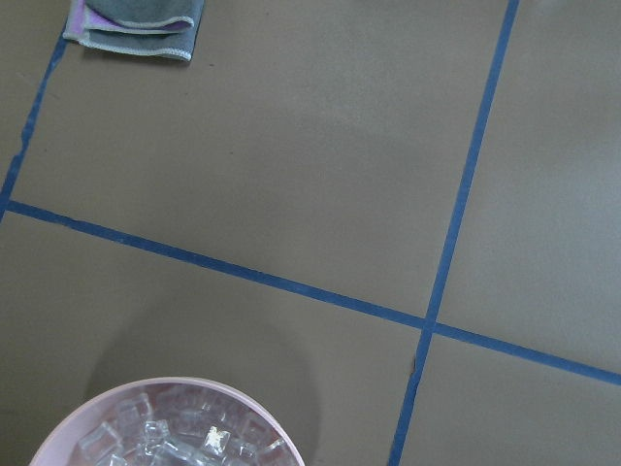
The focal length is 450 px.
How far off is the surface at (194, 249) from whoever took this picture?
40.9 cm

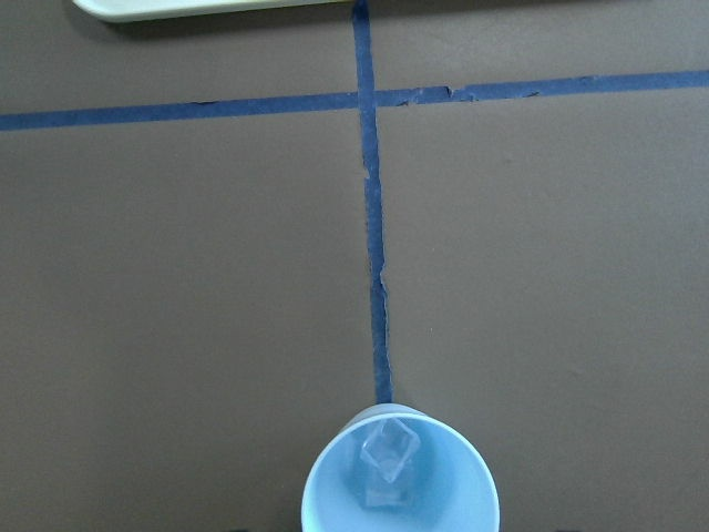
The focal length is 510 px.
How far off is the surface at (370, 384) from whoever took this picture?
28.6 cm

